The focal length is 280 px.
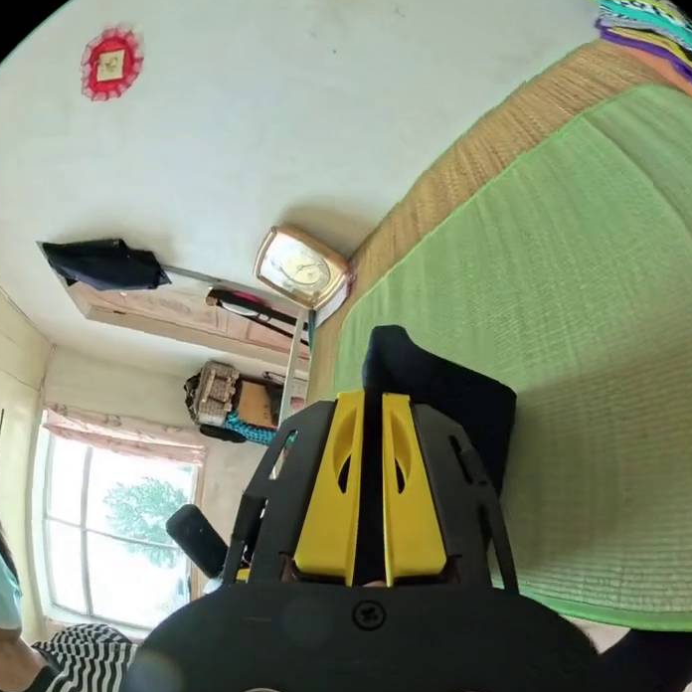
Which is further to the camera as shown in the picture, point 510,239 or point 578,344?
point 510,239

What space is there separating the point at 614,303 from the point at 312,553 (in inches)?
14.98

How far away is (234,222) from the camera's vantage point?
1026 millimetres

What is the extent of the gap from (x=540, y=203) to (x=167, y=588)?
4.308 m

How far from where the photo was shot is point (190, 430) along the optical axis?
106.28 inches

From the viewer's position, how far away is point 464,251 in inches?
20.34

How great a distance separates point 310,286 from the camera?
1.250 m

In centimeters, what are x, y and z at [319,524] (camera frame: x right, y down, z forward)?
(-0.8, 4.4, 6.1)

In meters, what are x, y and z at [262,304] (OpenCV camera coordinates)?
(-0.444, -0.227, 1.489)

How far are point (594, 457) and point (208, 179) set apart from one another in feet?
3.969

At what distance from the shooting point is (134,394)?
8.473 ft

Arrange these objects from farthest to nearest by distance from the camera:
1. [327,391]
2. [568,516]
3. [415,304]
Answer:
[327,391], [415,304], [568,516]

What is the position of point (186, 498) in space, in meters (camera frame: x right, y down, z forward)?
(-1.817, 1.579, 2.532)

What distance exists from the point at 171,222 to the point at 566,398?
1358 millimetres

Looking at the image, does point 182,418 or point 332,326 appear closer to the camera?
point 332,326

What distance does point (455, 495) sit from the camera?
0.065 meters

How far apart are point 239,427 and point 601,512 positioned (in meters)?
2.665

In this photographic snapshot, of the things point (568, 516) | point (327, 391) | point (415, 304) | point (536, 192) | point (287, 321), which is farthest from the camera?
point (287, 321)

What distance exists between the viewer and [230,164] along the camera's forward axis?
80.7 centimetres

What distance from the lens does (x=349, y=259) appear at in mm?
1149

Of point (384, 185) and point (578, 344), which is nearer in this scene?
point (578, 344)

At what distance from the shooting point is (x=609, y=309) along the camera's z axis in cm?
23.8

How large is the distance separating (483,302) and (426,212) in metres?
0.392
